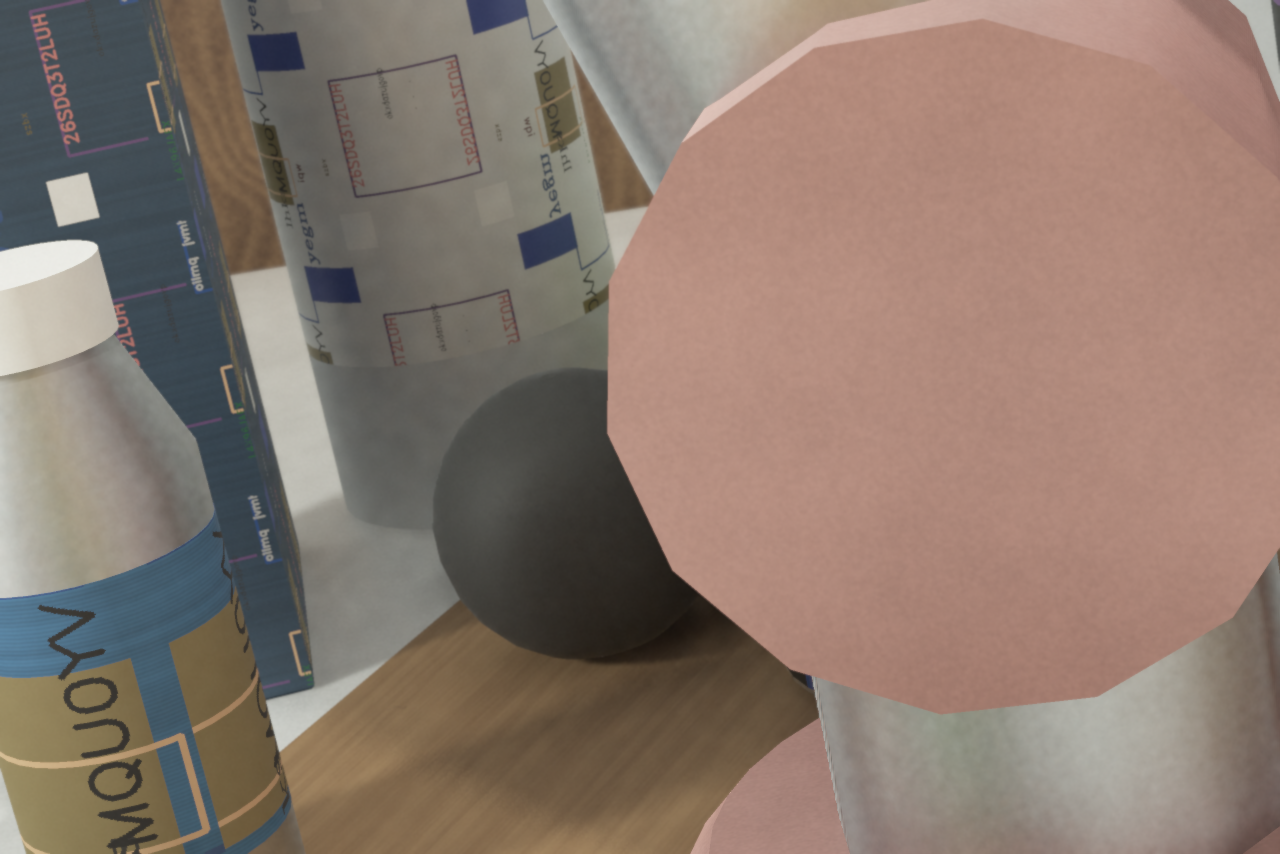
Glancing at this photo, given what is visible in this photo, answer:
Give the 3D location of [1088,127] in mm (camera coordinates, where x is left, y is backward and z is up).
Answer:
(-47, -277, 31)

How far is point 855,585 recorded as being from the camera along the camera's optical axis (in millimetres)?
299

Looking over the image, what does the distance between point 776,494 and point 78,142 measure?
23.9cm

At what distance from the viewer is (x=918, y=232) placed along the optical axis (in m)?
0.284

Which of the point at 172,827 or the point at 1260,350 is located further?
the point at 172,827

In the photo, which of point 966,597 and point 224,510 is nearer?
point 966,597

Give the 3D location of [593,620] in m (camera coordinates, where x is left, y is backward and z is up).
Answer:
(0.009, -0.494, -0.036)

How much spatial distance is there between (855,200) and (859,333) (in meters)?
0.015

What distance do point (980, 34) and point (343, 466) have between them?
368 millimetres

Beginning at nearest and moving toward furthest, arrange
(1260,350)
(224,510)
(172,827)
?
1. (1260,350)
2. (172,827)
3. (224,510)

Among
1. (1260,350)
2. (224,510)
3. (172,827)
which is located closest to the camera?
(1260,350)

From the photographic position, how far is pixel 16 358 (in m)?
0.403

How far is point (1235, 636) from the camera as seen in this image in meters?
0.321

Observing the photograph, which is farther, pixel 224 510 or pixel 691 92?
pixel 224 510

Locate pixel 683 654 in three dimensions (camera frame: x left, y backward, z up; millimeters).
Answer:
(-8, -511, -44)

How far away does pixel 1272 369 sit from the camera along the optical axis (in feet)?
0.925

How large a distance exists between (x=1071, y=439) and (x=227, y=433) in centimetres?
25.9

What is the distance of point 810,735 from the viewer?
0.383m

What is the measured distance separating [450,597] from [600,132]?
0.391 metres

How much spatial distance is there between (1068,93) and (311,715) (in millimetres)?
283

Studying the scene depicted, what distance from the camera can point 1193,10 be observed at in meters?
0.325

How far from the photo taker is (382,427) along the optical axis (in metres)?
0.606

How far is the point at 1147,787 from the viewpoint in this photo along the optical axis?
0.318m
